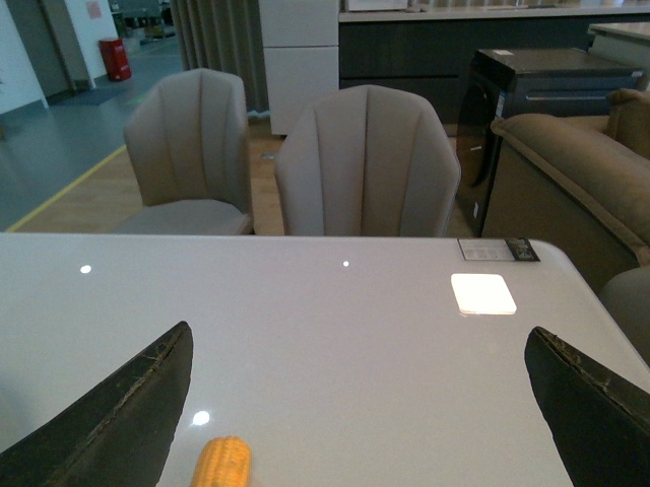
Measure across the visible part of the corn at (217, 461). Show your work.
Physical span ≈ 4.9 cm
Endpoints: (197, 461), (250, 461)
Span in the image = 250 - 197 = 53 px
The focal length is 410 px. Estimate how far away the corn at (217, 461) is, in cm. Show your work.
Distance = focal length · physical span / span in the image = 410 · 4.9 / 53 = 37.9 cm
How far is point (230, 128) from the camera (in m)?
1.160
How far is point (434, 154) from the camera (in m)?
0.941
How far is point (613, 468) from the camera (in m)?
0.073
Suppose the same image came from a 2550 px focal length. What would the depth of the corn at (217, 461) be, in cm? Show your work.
Distance = focal length · physical span / span in the image = 2550 · 4.9 / 53 = 235.8 cm
